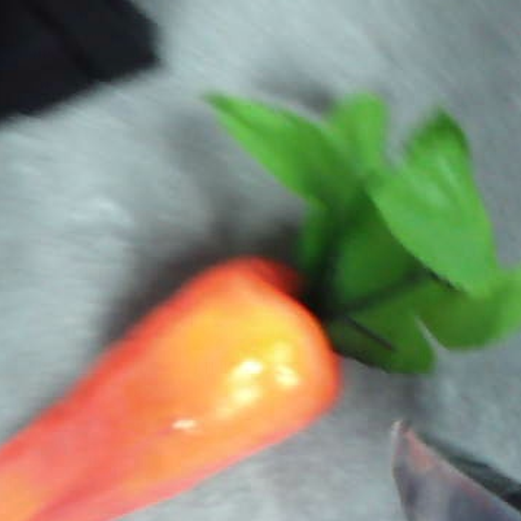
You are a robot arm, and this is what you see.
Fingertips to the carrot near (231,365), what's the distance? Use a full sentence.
Distance from the claw tips to the carrot near (231,365) is estimated at 2 cm.
